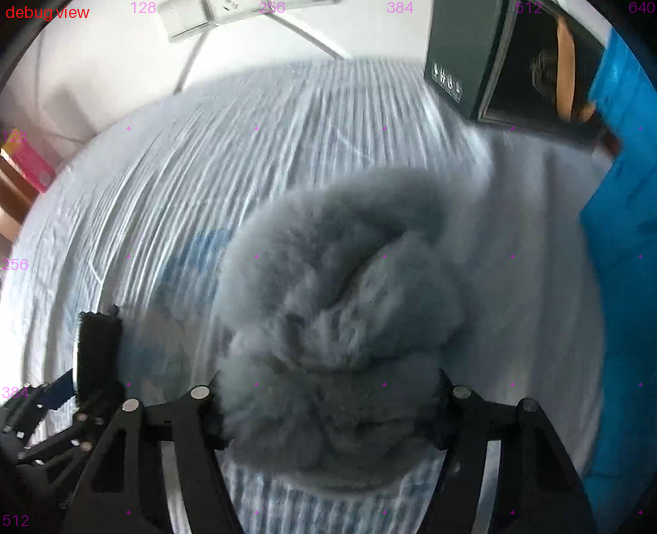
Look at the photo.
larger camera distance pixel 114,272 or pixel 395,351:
pixel 114,272
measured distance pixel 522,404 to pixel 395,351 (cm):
5.5
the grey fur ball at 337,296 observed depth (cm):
8.1
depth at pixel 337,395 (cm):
7.0
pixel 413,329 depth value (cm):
7.9
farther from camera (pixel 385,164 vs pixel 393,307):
pixel 385,164
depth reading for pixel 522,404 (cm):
6.3
